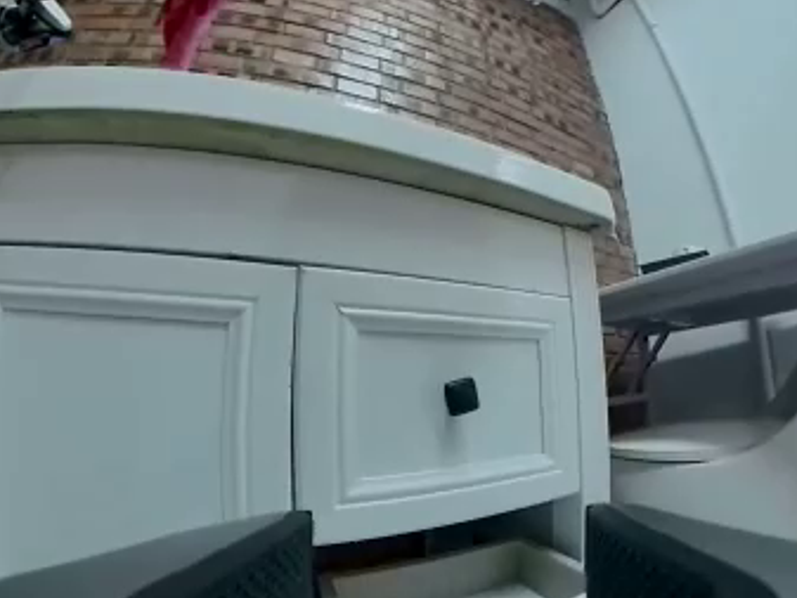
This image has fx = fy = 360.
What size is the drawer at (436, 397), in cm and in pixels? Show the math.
Physical size ≈ 21.5 cm
Edges: (436, 282), (436, 525)
Apparent size = 525 − 282 = 243 px
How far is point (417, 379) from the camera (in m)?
0.303
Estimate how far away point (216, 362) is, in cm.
23.6
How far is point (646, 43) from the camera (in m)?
1.172
